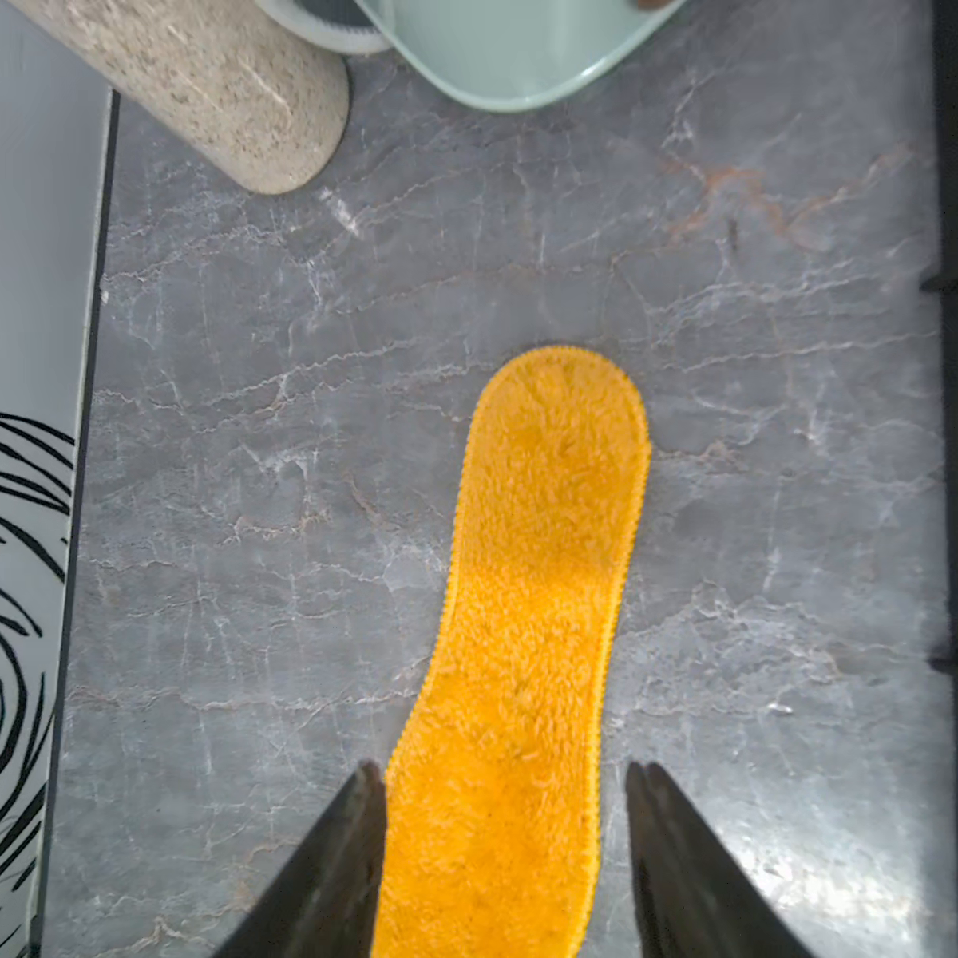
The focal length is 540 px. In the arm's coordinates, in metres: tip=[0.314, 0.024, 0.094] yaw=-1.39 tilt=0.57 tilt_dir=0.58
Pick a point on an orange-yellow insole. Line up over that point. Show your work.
Orange-yellow insole: at (532, 632)
Going straight down, the gripper lands at: (567, 660)
Error right in the image ~ -0.012 m
Error up in the image ~ 0.008 m
Image right, in the arm's axes = (cos(yaw), sin(yaw)) = (cos(-1.39), sin(-1.39)) = (0.180, -0.984)
Image up, in the arm's axes = (-sin(yaw), cos(yaw)) = (0.984, 0.180)
Move = error right * image right + error up * image up = -0.012 * (0.180, -0.984) + 0.008 * (0.984, 0.180) = (0.006, 0.013) m
New position = tip + move = (0.314, 0.024) + (0.006, 0.013) = (0.320, 0.037) m
Length of the move = sqrt(0.006**2 + 0.013**2) = 0.014 m
Lined up before the move (within 0.02 m)? 0.014 < 0.02, so yes
